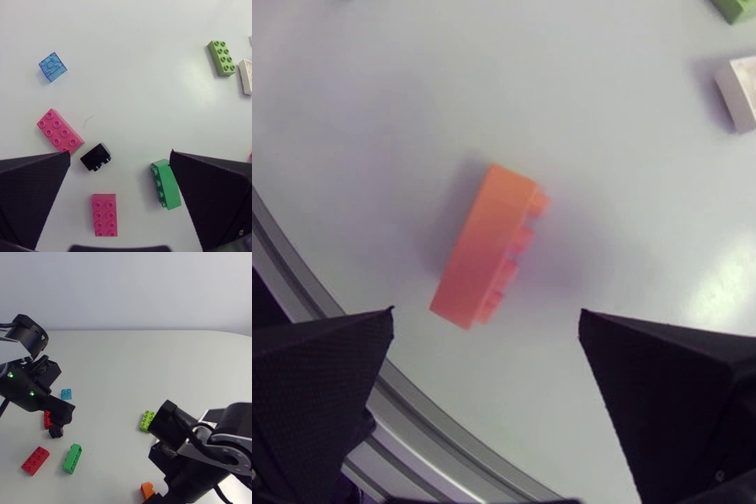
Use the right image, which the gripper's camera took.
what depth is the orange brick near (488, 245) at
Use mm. 115 mm.
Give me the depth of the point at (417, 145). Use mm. 148 mm.
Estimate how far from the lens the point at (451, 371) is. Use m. 0.161 m.
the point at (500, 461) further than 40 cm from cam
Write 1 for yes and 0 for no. 0
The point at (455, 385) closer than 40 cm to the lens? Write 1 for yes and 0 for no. 1
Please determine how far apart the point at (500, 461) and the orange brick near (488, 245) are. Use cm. 13.3 cm.
